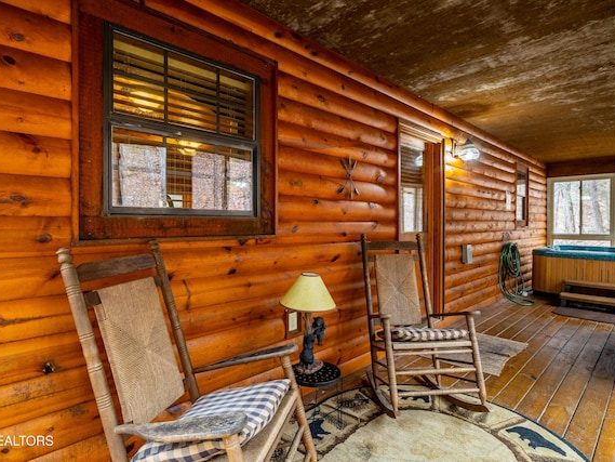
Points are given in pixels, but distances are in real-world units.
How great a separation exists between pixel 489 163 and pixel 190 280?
4.88 m

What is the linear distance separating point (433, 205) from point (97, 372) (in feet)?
12.2

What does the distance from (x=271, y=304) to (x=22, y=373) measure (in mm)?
1281

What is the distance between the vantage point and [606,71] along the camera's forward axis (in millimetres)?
3102

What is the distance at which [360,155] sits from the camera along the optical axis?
3000 mm

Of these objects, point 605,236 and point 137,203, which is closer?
point 137,203

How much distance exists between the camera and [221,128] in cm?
200

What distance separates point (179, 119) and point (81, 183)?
0.58 meters

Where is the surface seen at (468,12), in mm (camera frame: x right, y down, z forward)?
(969, -1317, 2168)

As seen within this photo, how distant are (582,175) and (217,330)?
26.5ft

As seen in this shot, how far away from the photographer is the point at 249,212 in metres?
2.14

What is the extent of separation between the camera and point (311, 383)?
1.96m

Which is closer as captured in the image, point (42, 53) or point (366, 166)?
point (42, 53)

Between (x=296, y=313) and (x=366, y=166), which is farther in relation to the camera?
(x=366, y=166)

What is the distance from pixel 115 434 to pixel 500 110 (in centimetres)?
462

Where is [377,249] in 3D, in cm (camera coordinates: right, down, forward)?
(56, 15, 285)

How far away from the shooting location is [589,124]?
4774mm

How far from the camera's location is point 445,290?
13.8 feet

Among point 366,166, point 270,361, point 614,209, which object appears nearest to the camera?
point 270,361

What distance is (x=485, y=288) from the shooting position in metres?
5.22

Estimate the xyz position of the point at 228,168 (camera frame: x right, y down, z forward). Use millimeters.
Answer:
(-456, -361, 2043)

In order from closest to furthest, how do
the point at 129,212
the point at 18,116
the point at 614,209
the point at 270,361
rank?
the point at 18,116, the point at 129,212, the point at 270,361, the point at 614,209

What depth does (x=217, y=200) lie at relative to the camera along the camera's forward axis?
1.99 meters
